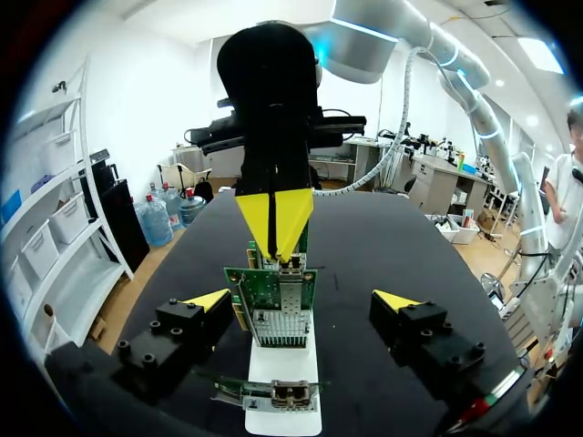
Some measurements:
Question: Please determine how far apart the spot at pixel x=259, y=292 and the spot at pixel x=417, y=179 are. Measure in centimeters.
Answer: approx. 211.0 centimeters

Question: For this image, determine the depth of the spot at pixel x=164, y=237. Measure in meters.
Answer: approx. 1.470 meters

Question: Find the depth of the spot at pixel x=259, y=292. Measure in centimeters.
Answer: approx. 13.7 centimeters

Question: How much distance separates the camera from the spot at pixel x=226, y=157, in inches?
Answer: approx. 113.3 inches

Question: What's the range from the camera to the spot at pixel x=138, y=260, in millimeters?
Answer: approx. 1195 millimeters

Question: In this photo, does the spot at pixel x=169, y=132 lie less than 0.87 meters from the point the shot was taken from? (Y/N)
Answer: N

